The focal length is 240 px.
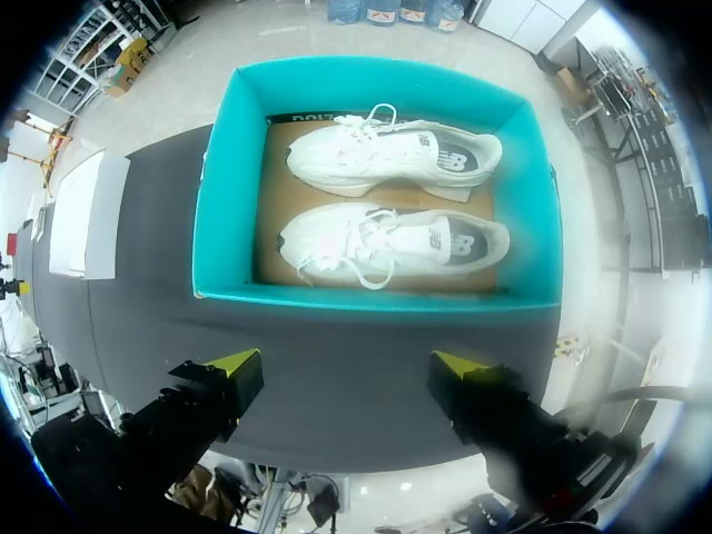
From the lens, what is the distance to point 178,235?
1.131 ft

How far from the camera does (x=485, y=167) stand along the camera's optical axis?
239 mm

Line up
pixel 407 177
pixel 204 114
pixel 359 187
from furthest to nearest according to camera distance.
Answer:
pixel 204 114 > pixel 359 187 > pixel 407 177

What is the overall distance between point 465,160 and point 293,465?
0.642 meters

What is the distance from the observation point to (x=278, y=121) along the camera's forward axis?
32.9cm

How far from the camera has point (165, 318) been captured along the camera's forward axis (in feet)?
1.136

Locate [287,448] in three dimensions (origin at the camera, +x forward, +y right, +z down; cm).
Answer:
(35.2, -12.1, 35.2)

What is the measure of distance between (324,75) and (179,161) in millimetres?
333

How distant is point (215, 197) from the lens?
0.212 metres

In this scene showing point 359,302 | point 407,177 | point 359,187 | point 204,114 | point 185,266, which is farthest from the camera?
point 204,114

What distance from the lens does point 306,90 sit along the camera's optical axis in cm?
25.4

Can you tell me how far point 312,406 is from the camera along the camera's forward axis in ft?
1.148

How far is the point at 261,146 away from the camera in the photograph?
1.064 feet

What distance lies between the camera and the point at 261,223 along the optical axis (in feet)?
1.108

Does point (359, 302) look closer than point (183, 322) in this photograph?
Yes

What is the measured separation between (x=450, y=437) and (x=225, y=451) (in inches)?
19.09

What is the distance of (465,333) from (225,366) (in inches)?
14.51

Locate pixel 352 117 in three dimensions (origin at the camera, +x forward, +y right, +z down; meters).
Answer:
(0.261, 0.004, -0.199)

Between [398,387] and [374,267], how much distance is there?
22.8 centimetres

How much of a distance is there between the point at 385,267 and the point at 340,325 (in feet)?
0.463

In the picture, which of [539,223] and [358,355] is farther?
[358,355]

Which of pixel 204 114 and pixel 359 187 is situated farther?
pixel 204 114

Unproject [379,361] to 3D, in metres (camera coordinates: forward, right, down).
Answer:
(0.349, 0.049, 0.144)
